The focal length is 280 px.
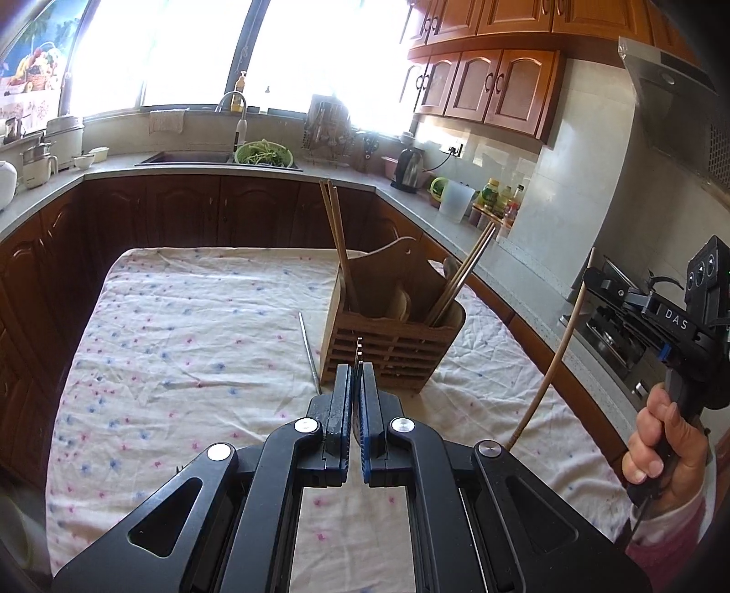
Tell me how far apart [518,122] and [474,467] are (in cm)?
118.4

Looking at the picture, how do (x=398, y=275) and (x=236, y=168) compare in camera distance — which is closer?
(x=398, y=275)

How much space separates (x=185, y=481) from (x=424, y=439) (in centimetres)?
6.7

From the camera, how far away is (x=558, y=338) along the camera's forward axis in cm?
49.3

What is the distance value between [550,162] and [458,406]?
36.84 inches

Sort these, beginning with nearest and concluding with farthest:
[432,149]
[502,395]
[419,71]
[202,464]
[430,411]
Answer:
[202,464] → [430,411] → [502,395] → [419,71] → [432,149]

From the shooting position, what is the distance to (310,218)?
4.194 ft

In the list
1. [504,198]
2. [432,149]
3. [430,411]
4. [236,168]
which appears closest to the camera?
[430,411]

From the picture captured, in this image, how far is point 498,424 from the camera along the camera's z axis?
13.52 inches

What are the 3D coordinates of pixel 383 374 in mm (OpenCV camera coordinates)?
(41, 94, 345)

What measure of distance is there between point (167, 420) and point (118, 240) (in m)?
1.23

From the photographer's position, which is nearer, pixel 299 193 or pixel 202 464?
pixel 202 464

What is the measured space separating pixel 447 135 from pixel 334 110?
2.477 ft

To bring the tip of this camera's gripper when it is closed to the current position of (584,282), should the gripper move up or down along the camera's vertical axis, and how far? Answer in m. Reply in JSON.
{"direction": "up", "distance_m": 0.049}

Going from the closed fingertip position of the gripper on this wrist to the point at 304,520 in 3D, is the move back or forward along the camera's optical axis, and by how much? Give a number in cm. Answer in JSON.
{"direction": "forward", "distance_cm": 6.8}

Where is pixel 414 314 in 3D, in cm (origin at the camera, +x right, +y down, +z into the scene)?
(8.1, 2.0, 35.5)

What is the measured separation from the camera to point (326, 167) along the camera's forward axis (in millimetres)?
1426

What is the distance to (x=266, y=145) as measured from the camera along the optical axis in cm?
127.6

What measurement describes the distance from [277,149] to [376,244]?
0.73 metres

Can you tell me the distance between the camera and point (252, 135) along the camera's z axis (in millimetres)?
1377

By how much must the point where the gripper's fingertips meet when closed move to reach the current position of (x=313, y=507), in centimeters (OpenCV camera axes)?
(-3.6, 16.2, 8.2)

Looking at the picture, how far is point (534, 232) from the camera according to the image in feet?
2.78

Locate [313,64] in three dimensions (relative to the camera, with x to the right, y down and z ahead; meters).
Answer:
(-0.249, -1.549, 1.359)

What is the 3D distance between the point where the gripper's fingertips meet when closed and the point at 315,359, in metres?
0.26

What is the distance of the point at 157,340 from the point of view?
31.6cm

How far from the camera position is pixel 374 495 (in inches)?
9.27
